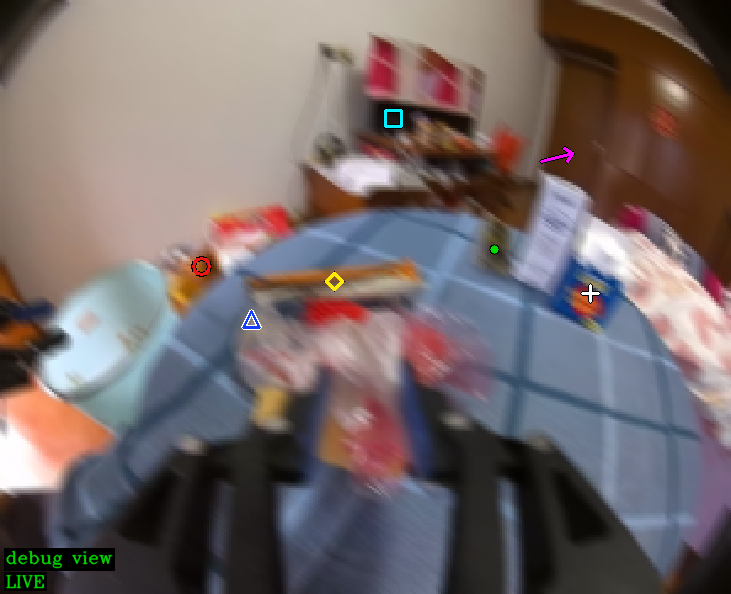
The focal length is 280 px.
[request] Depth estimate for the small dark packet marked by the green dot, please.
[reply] Close to 32.5 centimeters.
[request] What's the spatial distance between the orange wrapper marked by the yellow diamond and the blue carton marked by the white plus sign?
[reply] About 27.0 centimeters, straight-line.
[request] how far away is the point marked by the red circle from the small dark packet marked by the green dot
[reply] It comes to 114.0 centimeters.
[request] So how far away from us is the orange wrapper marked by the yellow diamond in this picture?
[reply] 22.2 centimeters.
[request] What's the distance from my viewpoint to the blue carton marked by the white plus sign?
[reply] It's about 23.3 centimeters away.
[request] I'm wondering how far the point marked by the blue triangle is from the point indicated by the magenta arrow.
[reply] 400.3 centimeters or so.
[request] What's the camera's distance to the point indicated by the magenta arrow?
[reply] Around 244.3 centimeters.
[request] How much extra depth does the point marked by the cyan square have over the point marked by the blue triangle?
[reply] 112.2 centimeters farther.
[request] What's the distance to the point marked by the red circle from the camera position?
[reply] It's 107.2 centimeters away.
